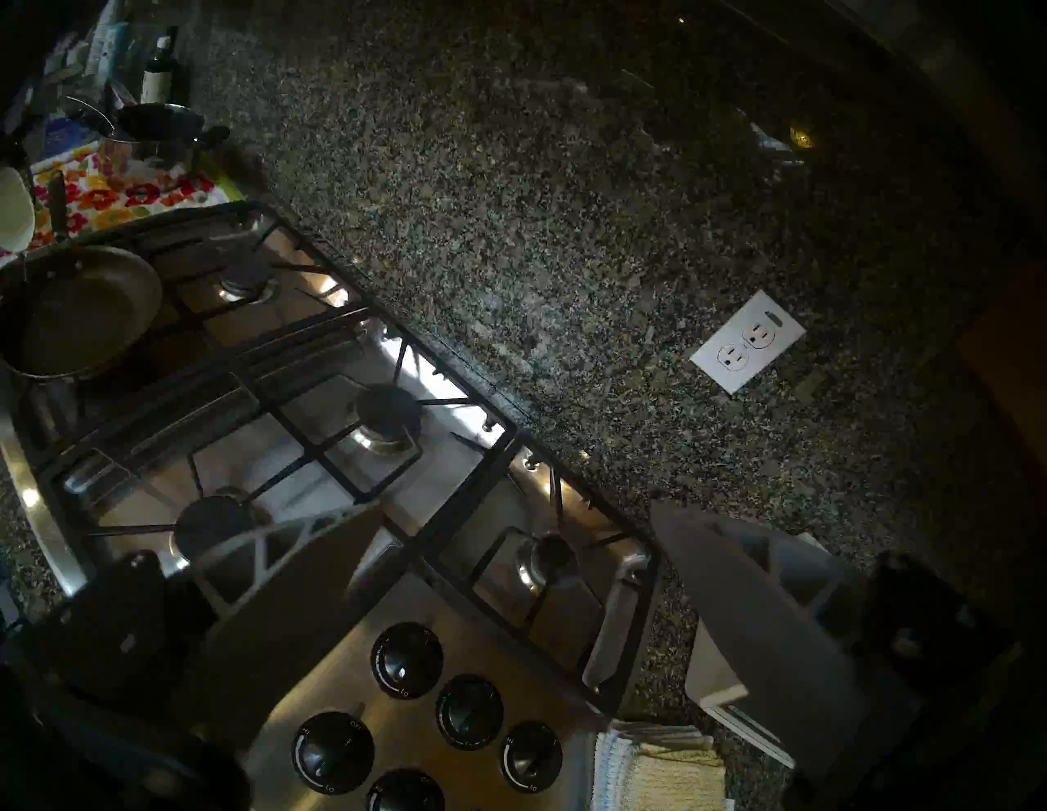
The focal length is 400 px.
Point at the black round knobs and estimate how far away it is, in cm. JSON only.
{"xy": [404, 660], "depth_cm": 33.9}
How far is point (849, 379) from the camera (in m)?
0.395
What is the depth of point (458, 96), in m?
0.459
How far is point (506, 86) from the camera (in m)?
0.428
